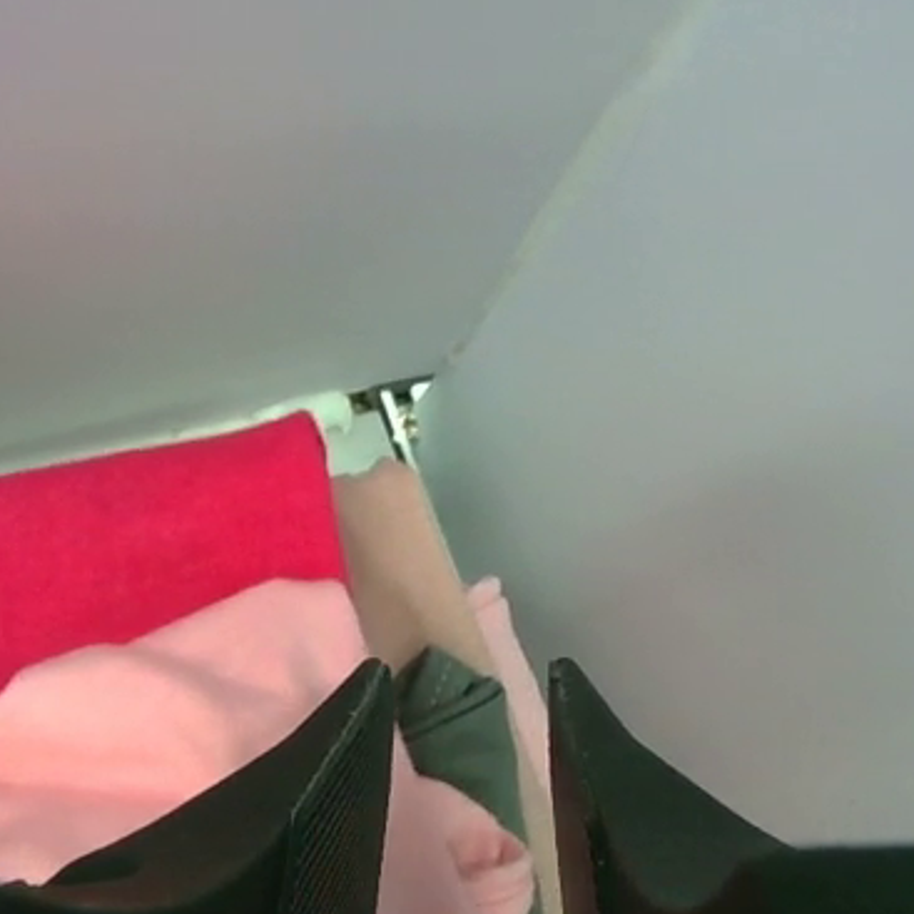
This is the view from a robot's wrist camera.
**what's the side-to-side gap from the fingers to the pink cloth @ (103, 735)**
Left 6.1 cm

